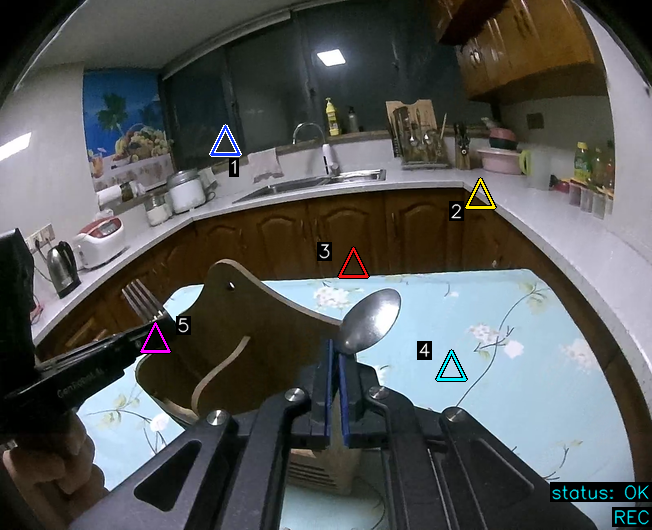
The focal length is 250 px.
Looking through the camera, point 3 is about 1231 mm away.
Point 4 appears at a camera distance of 255 mm.
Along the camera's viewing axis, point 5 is 148 mm out.
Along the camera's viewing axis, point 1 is 1692 mm out.
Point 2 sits 720 mm from the camera.
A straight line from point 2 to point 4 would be 717 mm long.
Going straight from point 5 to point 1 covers 2076 mm.
